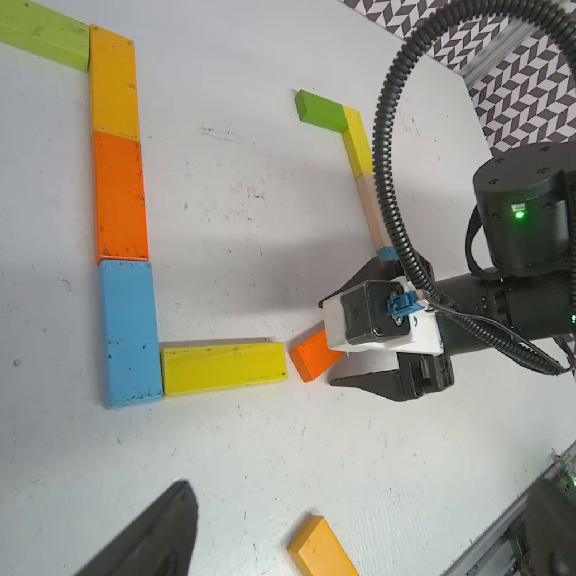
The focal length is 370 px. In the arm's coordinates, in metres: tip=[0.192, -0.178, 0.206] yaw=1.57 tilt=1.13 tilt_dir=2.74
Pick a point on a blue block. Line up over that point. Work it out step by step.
Blue block: pixel (132, 362)
Going straight down, the gripper lands at: (139, 494)
Error right in the picture ≈ -0.024 m
Error up in the picture ≈ 0.065 m
Picture right, in the arm's axes = (cos(yaw), sin(yaw)) = (cos(1.57), sin(1.57)) = (0.001, 1.000)
Picture up, in the arm's axes = (-sin(yaw), cos(yaw)) = (-1.000, 0.001)
Move = error right × picture right + error up × picture up = -0.024 × (0.001, 1.000) + 0.065 × (-1.000, 0.001) = (-0.065, -0.024) m
Goal = tip + move = (0.192, -0.178) + (-0.065, -0.024) = (0.127, -0.202) m
Length of the move = √((-0.065)² + (-0.024)²) = 0.069 m
Lined up to begin with (within 0.02 m)? 0.069 ≥ 0.02, so no
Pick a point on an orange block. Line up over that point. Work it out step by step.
Orange block: pixel (118, 150)
Going straight down, the gripper lands at: (139, 494)
Error right in the picture ≈ -0.069 m
Error up in the picture ≈ 0.198 m
Picture right, in the arm's axes = (cos(yaw), sin(yaw)) = (cos(1.57), sin(1.57)) = (0.001, 1.000)
Picture up, in the arm's axes = (-sin(yaw), cos(yaw)) = (-1.000, 0.001)
Move = error right × picture right + error up × picture up = -0.069 × (0.001, 1.000) + 0.198 × (-1.000, 0.001) = (-0.198, -0.069) m
Goal = tip + move = (0.192, -0.178) + (-0.198, -0.069) = (-0.006, -0.247) m
Length of the move = √((-0.198)² + (-0.069)²) = 0.210 m
Lined up to begin with (within 0.02 m)? 0.210 ≥ 0.02, so no
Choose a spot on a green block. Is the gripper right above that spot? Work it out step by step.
Green block: pixel (13, 20)
Going straight down, the gripper lands at: (139, 494)
Error right in the picture ≈ -0.147 m
Error up in the picture ≈ 0.256 m
Picture right, in the arm's axes = (cos(yaw), sin(yaw)) = (cos(1.57), sin(1.57)) = (0.001, 1.000)
Picture up, in the arm's axes = (-sin(yaw), cos(yaw)) = (-1.000, 0.001)
Move = error right × picture right + error up × picture up = -0.147 × (0.001, 1.000) + 0.256 × (-1.000, 0.001) = (-0.256, -0.147) m
Goal = tip + move = (0.192, -0.178) + (-0.256, -0.147) = (-0.064, -0.325) m
Length of the move = √((-0.256)² + (-0.147)²) = 0.295 m
Lined up (within 0.02 m)? 0.295 ≥ 0.02, so no
